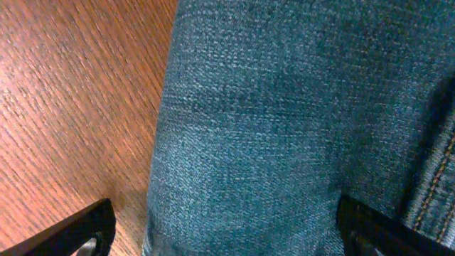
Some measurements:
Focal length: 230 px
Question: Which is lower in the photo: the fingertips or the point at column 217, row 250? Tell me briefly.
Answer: In the photo, the point at column 217, row 250 appears lower than the fingertips.

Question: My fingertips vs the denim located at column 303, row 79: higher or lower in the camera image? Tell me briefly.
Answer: The fingertips are lower in the camera image.

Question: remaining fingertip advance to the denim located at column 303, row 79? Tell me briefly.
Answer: Approx. 1.3 centimeters.

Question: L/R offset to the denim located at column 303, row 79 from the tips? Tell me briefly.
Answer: From here, 2.8 centimeters right.

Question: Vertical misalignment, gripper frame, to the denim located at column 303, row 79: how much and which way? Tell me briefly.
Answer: Roughly 5.1 centimeters up.

